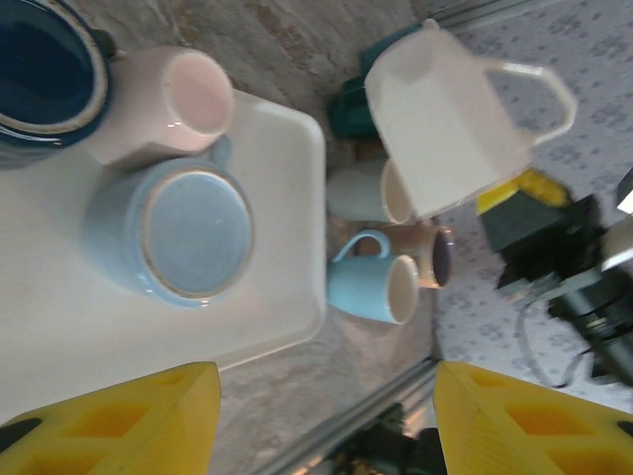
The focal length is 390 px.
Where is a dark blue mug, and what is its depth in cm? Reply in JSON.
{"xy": [45, 83], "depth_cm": 19.2}
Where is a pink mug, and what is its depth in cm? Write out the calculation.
Location: (163, 104)
Edges: (146, 50), (166, 156)
Apparent size = sqrt((166 - 146)^2 + (156 - 50)^2) = 108 px
Physical size ≈ 6.4 cm
Depth = focal length * physical size / apparent size = 390 * 6.4 / 108 = 23.1 cm
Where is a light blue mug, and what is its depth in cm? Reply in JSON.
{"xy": [183, 233], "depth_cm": 25.5}
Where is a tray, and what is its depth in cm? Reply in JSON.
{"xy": [288, 198], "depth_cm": 45.4}
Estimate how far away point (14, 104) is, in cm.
18.2
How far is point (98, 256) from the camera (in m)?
0.27
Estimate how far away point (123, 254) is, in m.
0.23
